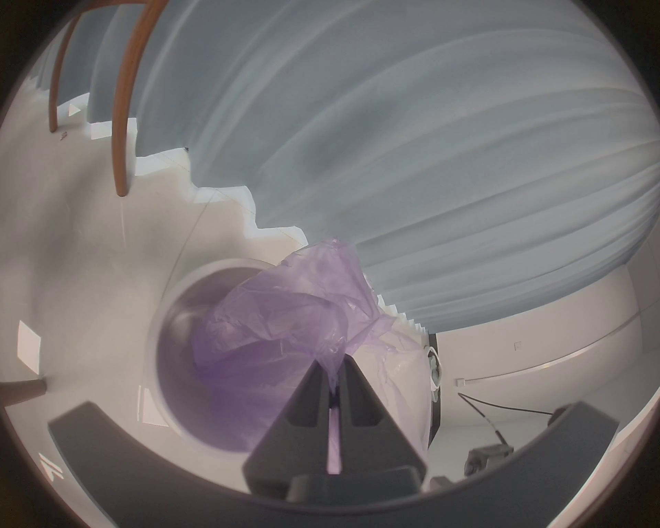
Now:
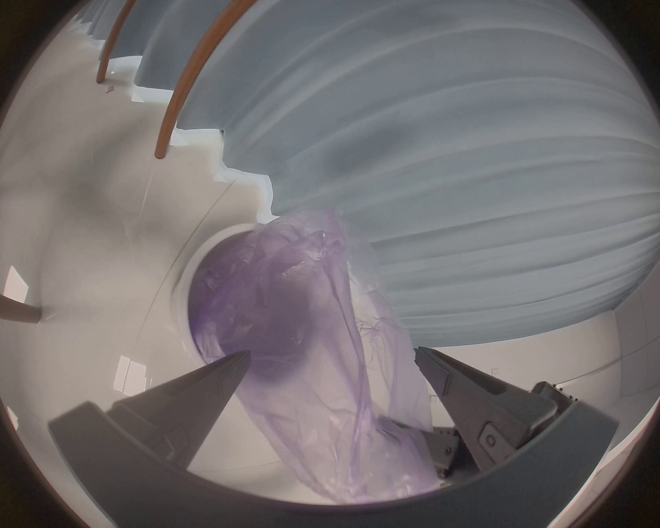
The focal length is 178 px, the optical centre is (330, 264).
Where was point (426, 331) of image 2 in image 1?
[442, 316]
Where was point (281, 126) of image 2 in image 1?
[243, 128]
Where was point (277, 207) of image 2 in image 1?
[262, 220]
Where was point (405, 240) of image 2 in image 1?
[408, 230]
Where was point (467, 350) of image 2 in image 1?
[487, 328]
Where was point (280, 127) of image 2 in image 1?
[243, 129]
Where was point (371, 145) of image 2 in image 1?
[352, 129]
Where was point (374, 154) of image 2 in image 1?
[358, 139]
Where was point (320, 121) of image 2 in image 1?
[288, 113]
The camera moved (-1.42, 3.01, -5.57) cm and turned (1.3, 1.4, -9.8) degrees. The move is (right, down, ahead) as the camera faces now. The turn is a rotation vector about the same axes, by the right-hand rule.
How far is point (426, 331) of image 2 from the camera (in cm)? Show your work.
Match in image 1: (442, 316)
Lens distortion: too large to triangulate
Depth: about 124.7 cm
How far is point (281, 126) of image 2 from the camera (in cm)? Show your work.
Match in image 1: (243, 128)
Lens distortion: too large to triangulate
Depth: about 30.3 cm
